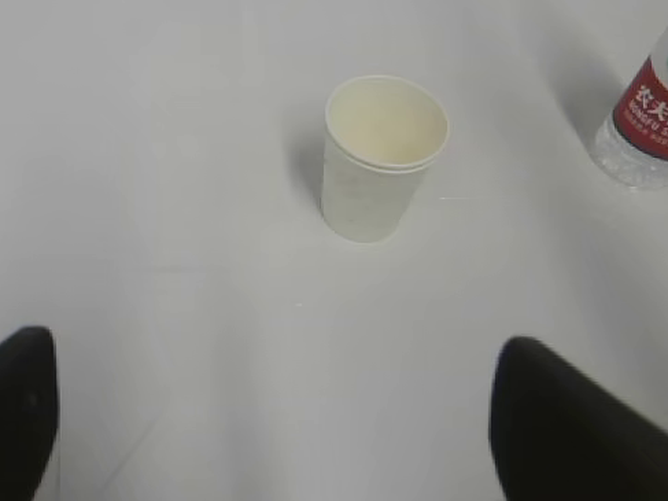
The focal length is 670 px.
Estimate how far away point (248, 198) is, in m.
0.450
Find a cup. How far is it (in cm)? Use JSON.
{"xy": [386, 126], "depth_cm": 41.0}
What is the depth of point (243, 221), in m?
0.437
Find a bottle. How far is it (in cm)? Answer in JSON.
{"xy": [650, 139], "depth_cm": 44.5}
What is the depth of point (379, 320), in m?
0.397
